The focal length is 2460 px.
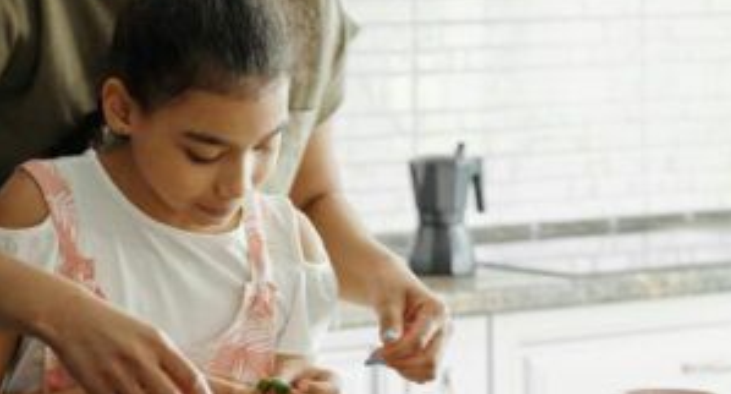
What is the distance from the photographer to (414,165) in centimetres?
414

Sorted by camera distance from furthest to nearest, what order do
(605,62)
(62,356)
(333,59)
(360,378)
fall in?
(605,62), (360,378), (333,59), (62,356)

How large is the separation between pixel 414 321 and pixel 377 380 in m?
1.52

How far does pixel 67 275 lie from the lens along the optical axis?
216cm

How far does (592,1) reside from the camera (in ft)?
15.6

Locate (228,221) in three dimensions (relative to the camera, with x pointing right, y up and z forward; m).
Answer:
(-0.13, -0.02, 2.25)

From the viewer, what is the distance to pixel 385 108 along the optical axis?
4.51m

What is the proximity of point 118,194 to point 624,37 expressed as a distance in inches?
107

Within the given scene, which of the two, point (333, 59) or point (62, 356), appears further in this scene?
point (333, 59)

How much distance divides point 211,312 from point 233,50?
26 cm

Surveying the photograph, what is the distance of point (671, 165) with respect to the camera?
4.93 m

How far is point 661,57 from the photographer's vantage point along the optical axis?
4881 millimetres

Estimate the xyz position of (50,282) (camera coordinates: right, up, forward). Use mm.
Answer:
(-254, -69, 1975)

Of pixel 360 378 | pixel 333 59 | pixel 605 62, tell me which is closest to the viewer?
pixel 333 59

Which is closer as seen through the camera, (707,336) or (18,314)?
(18,314)

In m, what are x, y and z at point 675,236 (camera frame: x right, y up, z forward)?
(0.58, -0.07, 4.69)

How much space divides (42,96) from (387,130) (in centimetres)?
225

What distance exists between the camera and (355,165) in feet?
14.6

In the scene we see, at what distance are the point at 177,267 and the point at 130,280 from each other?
0.15 ft

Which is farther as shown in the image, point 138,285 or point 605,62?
point 605,62

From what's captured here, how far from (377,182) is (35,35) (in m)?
2.27

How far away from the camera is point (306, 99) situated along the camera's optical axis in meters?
2.47

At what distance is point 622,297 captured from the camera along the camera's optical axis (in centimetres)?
400
